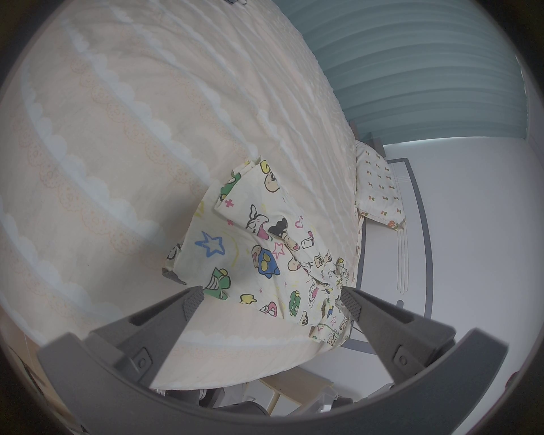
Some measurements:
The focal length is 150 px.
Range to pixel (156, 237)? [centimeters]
10.4 cm, roughly.
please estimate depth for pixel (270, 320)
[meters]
The depth is 0.201 m.
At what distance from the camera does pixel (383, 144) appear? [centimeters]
123.5 cm from the camera.
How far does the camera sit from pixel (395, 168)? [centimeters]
99.9 cm or so.
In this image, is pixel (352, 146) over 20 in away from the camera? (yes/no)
yes
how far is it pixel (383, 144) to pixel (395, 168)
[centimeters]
~45.3 cm
